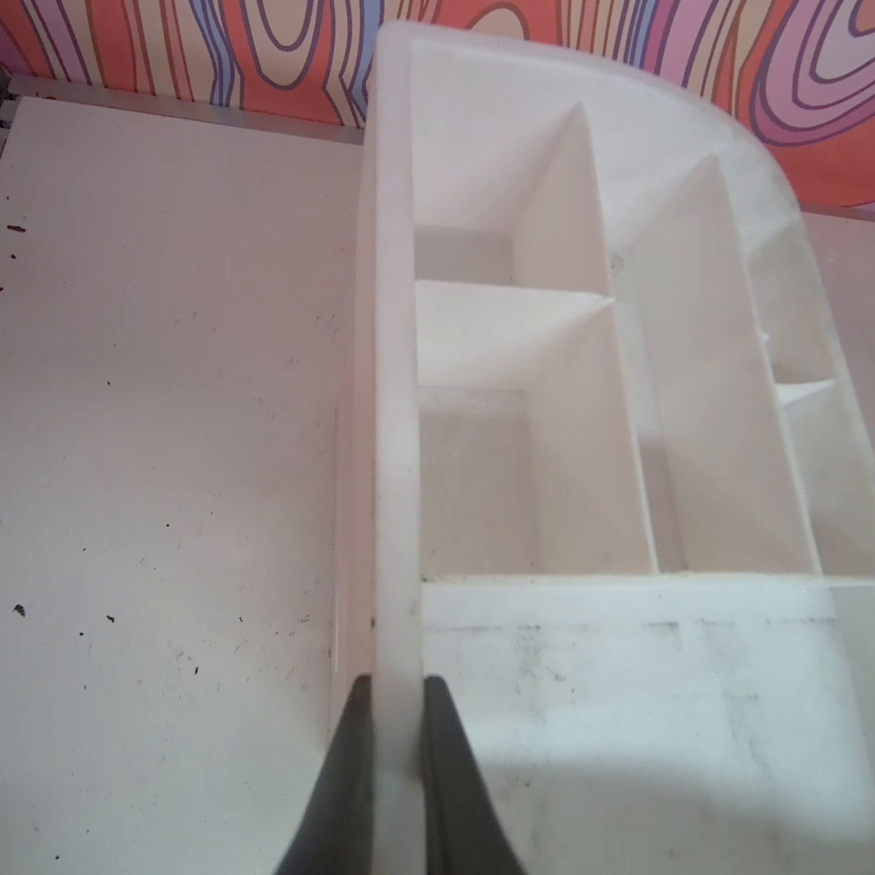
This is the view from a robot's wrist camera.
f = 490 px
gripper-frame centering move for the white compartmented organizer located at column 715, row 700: 0.095 m to the right, 0.045 m down.
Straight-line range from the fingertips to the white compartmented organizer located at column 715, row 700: 0.110 m.
